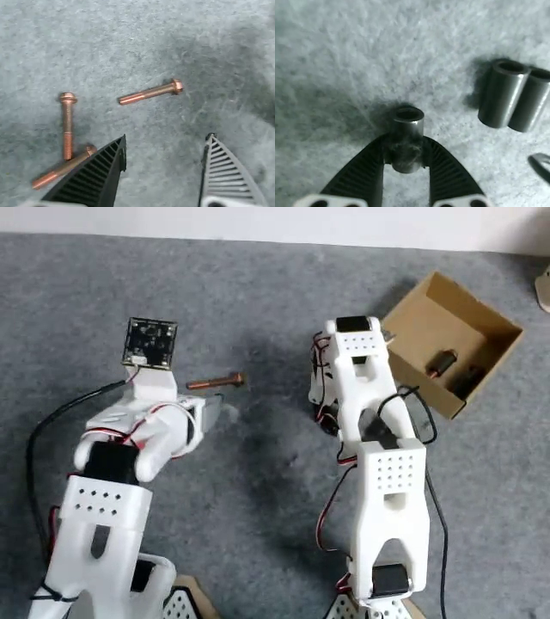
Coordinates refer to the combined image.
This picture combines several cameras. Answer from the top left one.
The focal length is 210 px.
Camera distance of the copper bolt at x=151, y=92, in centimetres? 25.0 cm
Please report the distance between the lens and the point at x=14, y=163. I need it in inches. 9.2 in
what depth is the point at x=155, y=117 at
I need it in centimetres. 24.7 cm
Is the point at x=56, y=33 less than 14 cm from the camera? no
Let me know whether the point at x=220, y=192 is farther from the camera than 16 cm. no
